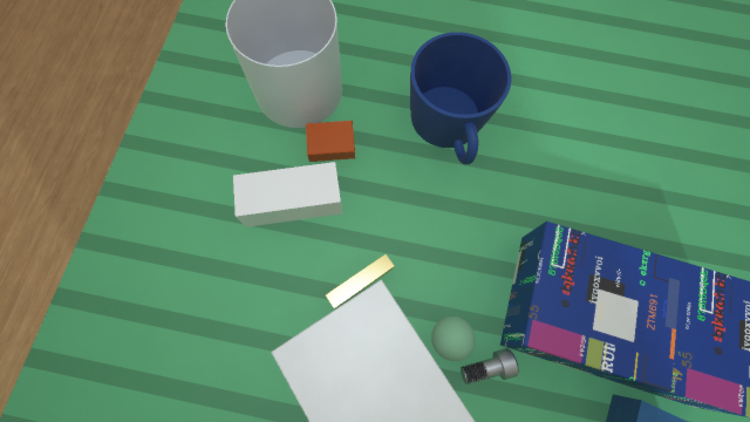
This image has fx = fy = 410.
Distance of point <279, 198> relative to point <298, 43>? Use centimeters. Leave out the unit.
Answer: 19.3
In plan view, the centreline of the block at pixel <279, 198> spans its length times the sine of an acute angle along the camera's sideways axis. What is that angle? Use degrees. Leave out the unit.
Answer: 77
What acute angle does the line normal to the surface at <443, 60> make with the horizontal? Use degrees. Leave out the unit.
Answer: 6
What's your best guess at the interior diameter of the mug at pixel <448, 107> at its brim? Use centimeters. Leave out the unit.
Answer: 8.8
